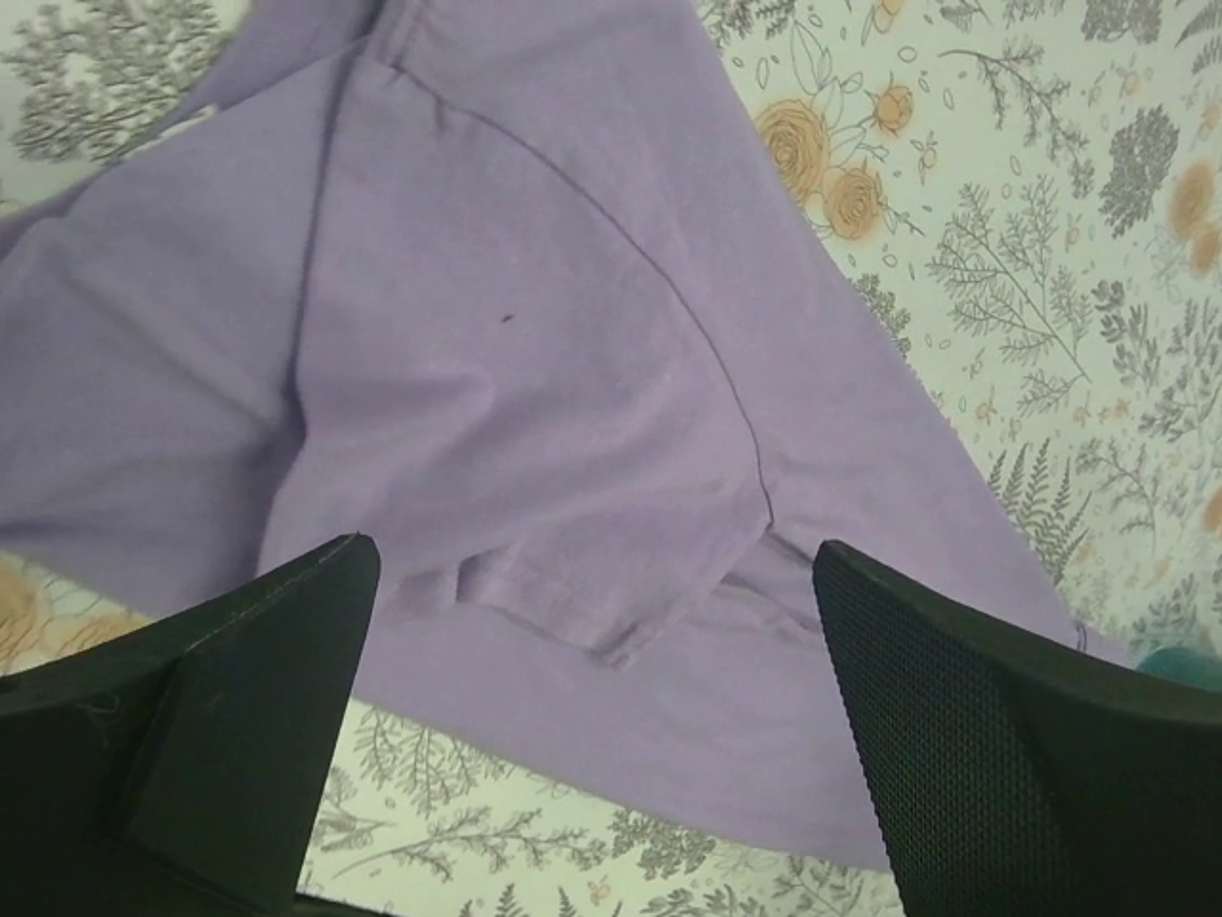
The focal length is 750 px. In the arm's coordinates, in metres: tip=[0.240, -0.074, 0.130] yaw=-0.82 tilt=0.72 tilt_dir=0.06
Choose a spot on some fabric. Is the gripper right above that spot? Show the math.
Fabric: pixel (430, 300)
Spot straight below the gripper: (418, 415)
Offset right in the picture ≈ 0.007 m
Offset up in the picture ≈ 0.037 m
Picture right, in the arm's axes = (cos(yaw), sin(yaw)) = (cos(-0.82), sin(-0.82)) = (0.682, -0.731)
Picture up, in the arm's axes = (-sin(yaw), cos(yaw)) = (0.731, 0.682)
Move = offset right × picture right + offset up × picture up = 0.007 × (0.682, -0.731) + 0.037 × (0.731, 0.682) = (0.032, 0.020) m
Goal = tip + move = (0.240, -0.074) + (0.032, 0.020) = (0.272, -0.054) m
Distance to move = √(0.032² + 0.020²) = 0.038 m
Lined up (within 0.02 m)? 0.038 ≥ 0.02, so no
